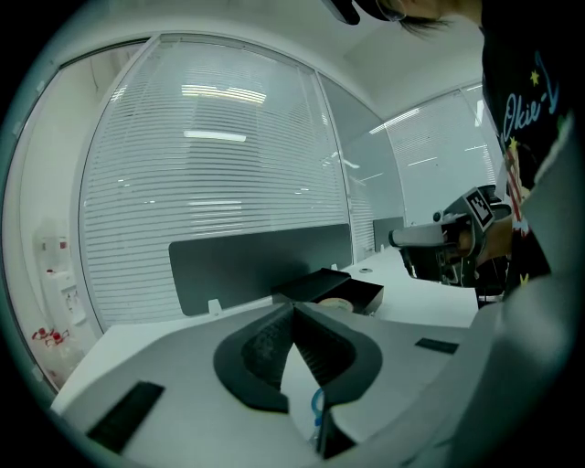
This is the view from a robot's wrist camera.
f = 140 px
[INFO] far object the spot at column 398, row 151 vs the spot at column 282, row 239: The spot at column 398, row 151
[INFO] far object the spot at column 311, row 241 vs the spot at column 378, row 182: The spot at column 378, row 182
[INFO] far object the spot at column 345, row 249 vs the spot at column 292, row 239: The spot at column 345, row 249
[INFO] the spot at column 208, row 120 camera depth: 41 centimeters
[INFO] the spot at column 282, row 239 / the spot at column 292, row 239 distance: 4 centimeters
